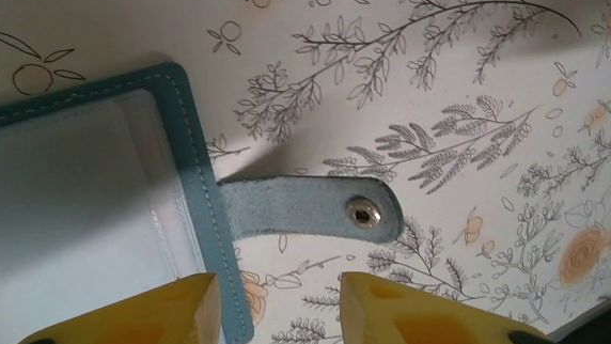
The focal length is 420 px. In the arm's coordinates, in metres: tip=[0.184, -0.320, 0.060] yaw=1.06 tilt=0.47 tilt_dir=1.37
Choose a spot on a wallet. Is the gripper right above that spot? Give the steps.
Wallet: at (187, 149)
Going straight down, the gripper lands at: (221, 213)
Gap right in the image ≈ -0.008 m
Gap up in the image ≈ 0.023 m
Image right, in the arm's axes = (cos(yaw), sin(yaw)) = (cos(1.06), sin(1.06)) = (0.489, 0.872)
Image up, in the arm's axes = (-sin(yaw), cos(yaw)) = (-0.872, 0.489)
Move = gap right · image right + gap up · image up = -0.008 · (0.489, 0.872) + 0.023 · (-0.872, 0.489) = (-0.024, 0.004) m
New position = tip + move = (0.184, -0.320) + (-0.024, 0.004) = (0.160, -0.316) m
Distance to move = √((-0.024)² + 0.004²) = 0.024 m
Lined up (within 0.02 m)? 0.024 ≥ 0.02, so no
